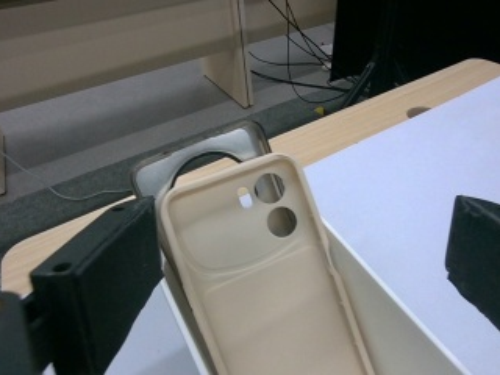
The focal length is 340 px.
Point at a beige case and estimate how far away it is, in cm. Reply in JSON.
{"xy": [246, 232], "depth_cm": 19.3}
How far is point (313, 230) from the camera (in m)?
0.200
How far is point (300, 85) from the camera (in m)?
1.941
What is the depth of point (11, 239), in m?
1.256
